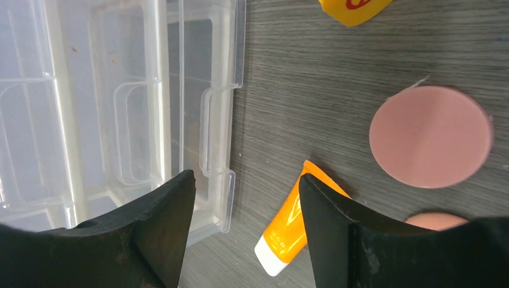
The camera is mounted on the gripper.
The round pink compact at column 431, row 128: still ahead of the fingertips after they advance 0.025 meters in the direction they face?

no

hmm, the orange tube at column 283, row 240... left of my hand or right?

right

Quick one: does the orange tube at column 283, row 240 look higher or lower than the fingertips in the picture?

lower

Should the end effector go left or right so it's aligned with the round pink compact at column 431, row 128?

right

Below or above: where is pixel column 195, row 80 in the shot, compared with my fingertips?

above

